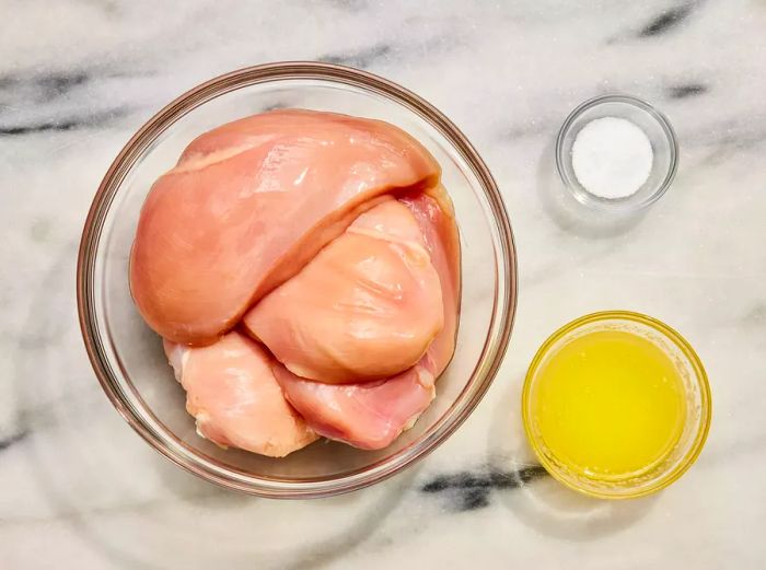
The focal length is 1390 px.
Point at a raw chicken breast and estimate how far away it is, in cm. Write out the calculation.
Position in the image: (259, 212)
Opposite edges: (132, 293), (395, 127)
Apparent size = √((395 − 132)² + (293 − 127)²) = 311 px
Physical size ≈ 13.5 cm
Depth = focal length × physical size ÷ apparent size = 1390 × 13.5 ÷ 311 = 60.3 cm
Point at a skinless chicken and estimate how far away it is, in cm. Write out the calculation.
Position in the image: (300, 280)
Opposite edges: (274, 113), (333, 438)
Apparent size = √((333 − 274)² + (438 − 113)²) = 330 px
Physical size ≈ 14.4 cm
Depth = focal length × physical size ÷ apparent size = 1390 × 14.4 ÷ 330 = 60.7 cm
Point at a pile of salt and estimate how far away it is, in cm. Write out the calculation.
Position in the image: (612, 158)
Opposite edges: (589, 123), (635, 192)
Apparent size = √((635 − 589)² + (192 − 123)²) = 83 px
Physical size ≈ 4.2 cm
Depth = focal length × physical size ÷ apparent size = 1390 × 4.2 ÷ 83 = 70.3 cm
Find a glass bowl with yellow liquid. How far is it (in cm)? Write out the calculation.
Position in the image: (616, 405)
Opposite edges: (535, 355), (697, 455)
Apparent size = √((697 − 535)² + (455 − 355)²) = 190 px
Physical size ≈ 9.6 cm
Depth = focal length × physical size ÷ apparent size = 1390 × 9.6 ÷ 190 = 70.2 cm
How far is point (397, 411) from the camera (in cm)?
62.3
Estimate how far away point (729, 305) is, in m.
0.72
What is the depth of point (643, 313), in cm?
71.3
